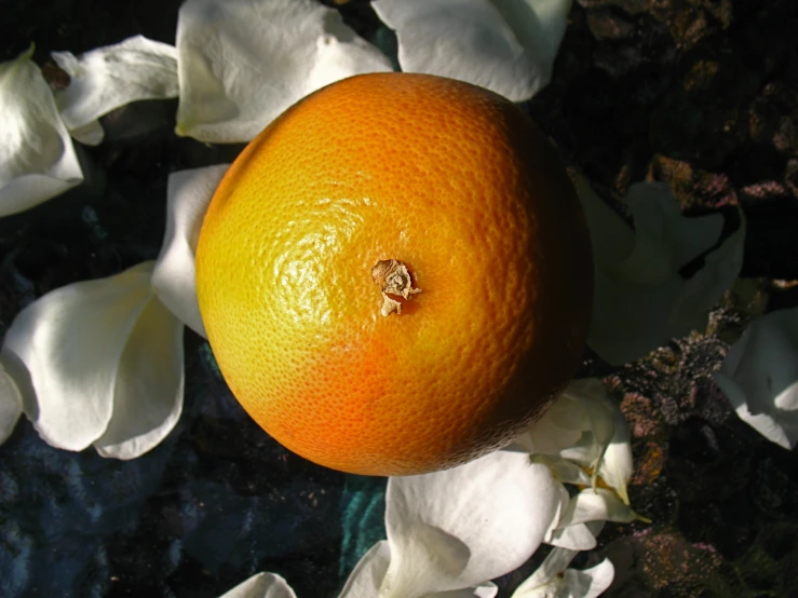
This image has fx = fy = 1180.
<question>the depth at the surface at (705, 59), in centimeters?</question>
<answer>roughly 36.8 cm</answer>
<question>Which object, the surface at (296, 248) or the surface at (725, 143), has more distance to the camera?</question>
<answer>the surface at (725, 143)</answer>
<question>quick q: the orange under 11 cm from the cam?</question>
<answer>no</answer>
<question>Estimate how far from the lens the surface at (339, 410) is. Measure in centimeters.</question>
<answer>roughly 27.5 cm</answer>
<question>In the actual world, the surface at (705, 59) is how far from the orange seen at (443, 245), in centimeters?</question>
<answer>roughly 15.2 cm</answer>
